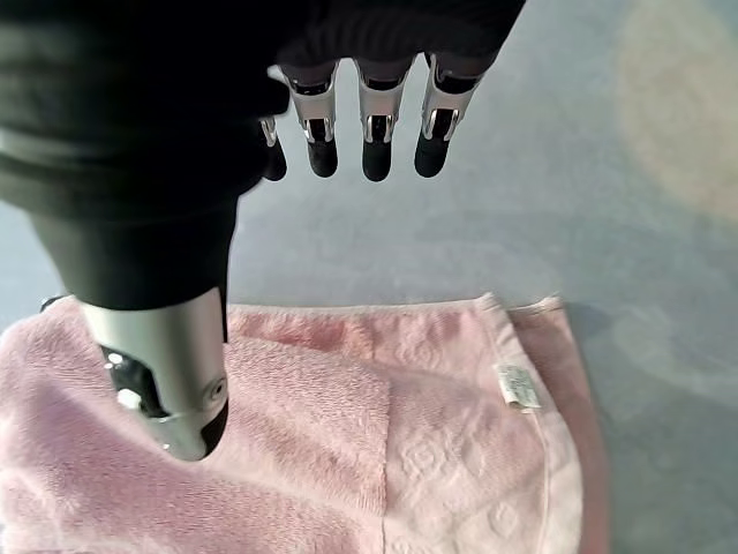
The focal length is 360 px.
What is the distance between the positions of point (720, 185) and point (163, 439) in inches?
13.57

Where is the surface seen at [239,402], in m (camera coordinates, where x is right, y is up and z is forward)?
(-0.060, -0.058, 0.196)

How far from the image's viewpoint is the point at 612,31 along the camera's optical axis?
0.761 ft

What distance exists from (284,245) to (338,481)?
148 mm

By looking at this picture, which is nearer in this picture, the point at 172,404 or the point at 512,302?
the point at 172,404

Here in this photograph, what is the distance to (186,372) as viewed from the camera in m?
0.07

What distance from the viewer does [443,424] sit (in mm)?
196

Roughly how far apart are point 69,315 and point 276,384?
11.8cm

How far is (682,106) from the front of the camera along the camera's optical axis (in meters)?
0.23

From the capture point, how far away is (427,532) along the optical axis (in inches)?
7.46

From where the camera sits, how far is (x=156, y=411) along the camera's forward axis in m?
0.07

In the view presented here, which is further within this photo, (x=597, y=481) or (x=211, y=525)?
(x=597, y=481)

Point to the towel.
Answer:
[379, 427]

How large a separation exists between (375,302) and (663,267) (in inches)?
7.66

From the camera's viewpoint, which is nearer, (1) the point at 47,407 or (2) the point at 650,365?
(1) the point at 47,407

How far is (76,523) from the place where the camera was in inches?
7.59

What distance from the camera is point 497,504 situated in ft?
0.61

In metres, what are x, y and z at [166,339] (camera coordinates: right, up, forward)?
(-0.032, -0.008, 0.064)
